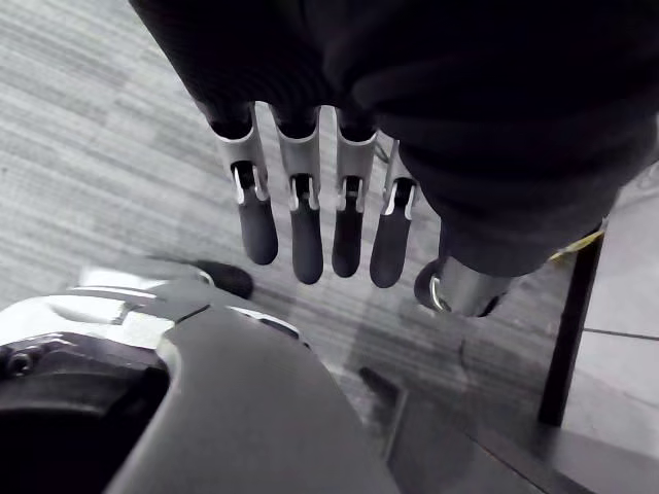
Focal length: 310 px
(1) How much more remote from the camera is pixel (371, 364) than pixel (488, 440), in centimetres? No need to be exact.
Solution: 40 centimeters
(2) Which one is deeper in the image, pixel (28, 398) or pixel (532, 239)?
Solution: Pixel (28, 398)
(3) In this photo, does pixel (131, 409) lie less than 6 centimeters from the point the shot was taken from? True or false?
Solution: False
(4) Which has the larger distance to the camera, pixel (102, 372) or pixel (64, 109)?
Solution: Pixel (64, 109)
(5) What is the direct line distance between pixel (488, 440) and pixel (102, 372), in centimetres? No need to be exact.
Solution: 26 centimeters
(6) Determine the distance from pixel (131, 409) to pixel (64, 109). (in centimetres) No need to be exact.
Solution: 66 centimeters
